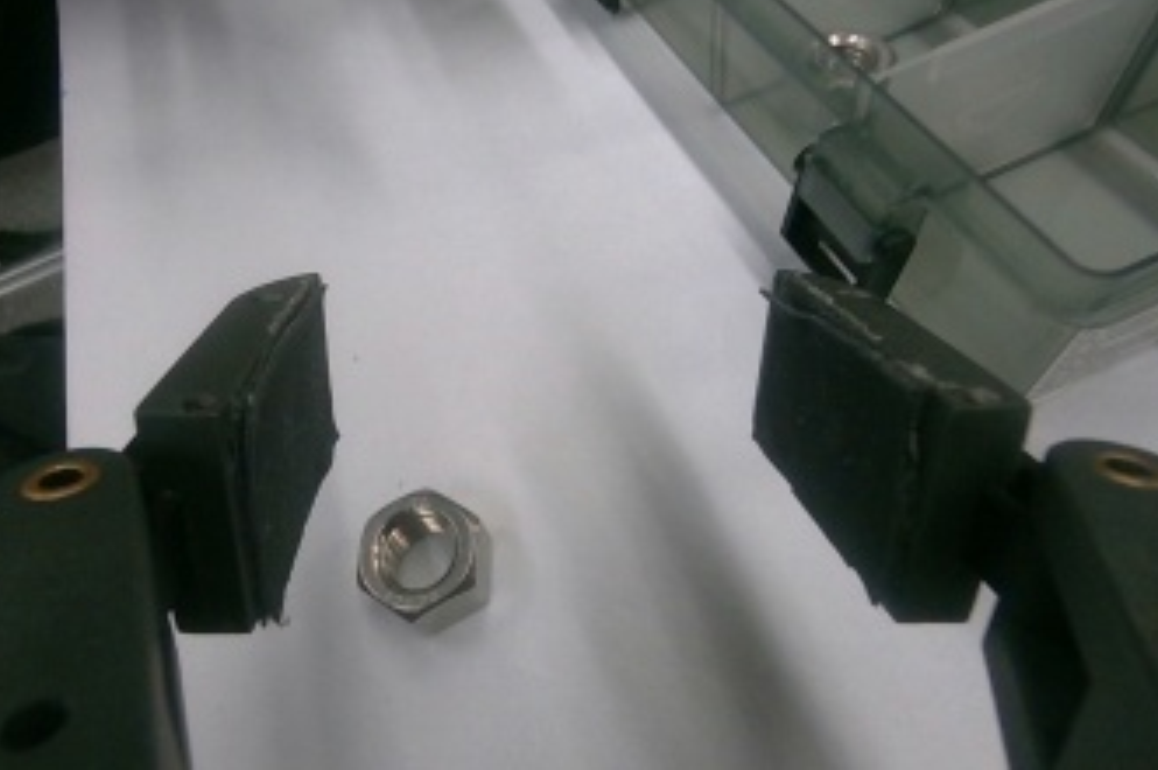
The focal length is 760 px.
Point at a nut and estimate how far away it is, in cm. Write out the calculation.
Pixel: (425, 547)
Endpoints: (379, 512), (473, 606)
Size in pixels = √((473 - 379)² + (606 - 512)²) = 133 px
Physical size ≈ 2.3 cm
Distance from the camera = focal length × physical size / size in pixels = 760 × 2.3 / 133 = 13.1 cm
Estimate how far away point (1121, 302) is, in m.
0.102
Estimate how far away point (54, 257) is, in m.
1.061
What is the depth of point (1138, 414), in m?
0.130
